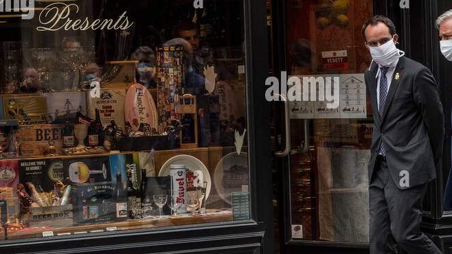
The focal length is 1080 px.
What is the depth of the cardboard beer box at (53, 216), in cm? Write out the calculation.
Edge pixels: (27, 218), (73, 215)
Real size ≈ 31.8 cm
Apparent size = √((73 − 27)² + (218 − 215)²) = 46 px
Depth = focal length × real size ÷ apparent size = 1080 × 31.8 ÷ 46 = 746.6 cm
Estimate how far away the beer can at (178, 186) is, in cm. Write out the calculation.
Edge pixels: (178, 164), (178, 214)
Real size ≈ 36.4 cm
Apparent size = 214 − 164 = 50 px
Depth = focal length × real size ÷ apparent size = 1080 × 36.4 ÷ 50 = 786.2 cm
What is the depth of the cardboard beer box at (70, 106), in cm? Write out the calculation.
Edge pixels: (46, 106), (90, 106)
Real size ≈ 30.7 cm
Apparent size = 90 − 46 = 44 px
Depth = focal length × real size ÷ apparent size = 1080 × 30.7 ÷ 44 = 753.5 cm
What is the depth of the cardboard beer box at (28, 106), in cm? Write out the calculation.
Edge pixels: (5, 108), (47, 108)
Real size ≈ 29.0 cm
Apparent size = 47 − 5 = 42 px
Depth = focal length × real size ÷ apparent size = 1080 × 29.0 ÷ 42 = 745.7 cm
